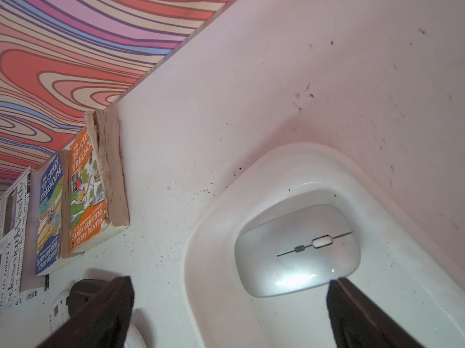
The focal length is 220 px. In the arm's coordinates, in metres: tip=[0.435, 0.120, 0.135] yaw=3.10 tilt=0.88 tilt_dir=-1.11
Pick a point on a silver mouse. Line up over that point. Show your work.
Silver mouse: pixel (301, 250)
Going straight down, the gripper lands at: (295, 264)
Offset right in the picture ≈ 0.006 m
Offset up in the picture ≈ 0.010 m
Picture right, in the arm's axes = (cos(yaw), sin(yaw)) = (cos(3.10), sin(3.10)) = (-0.999, 0.042)
Picture up, in the arm's axes = (-sin(yaw), cos(yaw)) = (-0.042, -0.999)
Move = offset right × picture right + offset up × picture up = 0.006 × (-0.999, 0.042) + 0.010 × (-0.042, -0.999) = (-0.006, -0.010) m
Goal = tip + move = (0.435, 0.120) + (-0.006, -0.010) = (0.429, 0.110) m
Distance to move = √((-0.006)² + (-0.010)²) = 0.012 m
Lined up already (within 0.02 m)? 0.012 < 0.02, so yes
